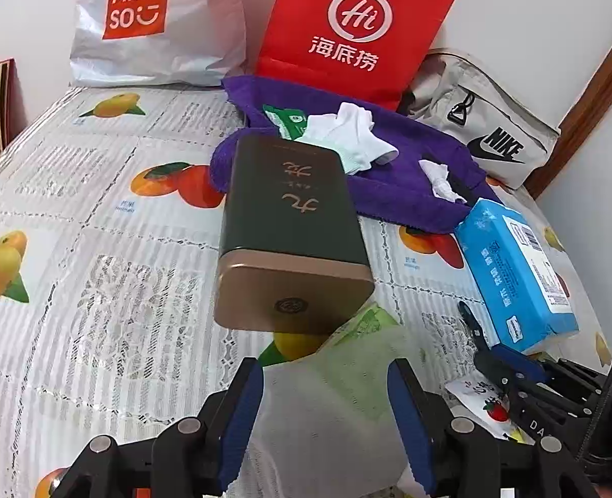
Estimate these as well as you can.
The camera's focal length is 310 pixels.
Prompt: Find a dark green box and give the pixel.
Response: 290,218

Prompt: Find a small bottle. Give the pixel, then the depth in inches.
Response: No small bottle in view, so I can't say.

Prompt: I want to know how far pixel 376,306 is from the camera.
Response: Somewhere near 7.6in.

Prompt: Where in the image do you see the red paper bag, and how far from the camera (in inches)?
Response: 356,20, 13.5in

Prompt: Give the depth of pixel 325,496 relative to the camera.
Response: Estimated at 5.1in.

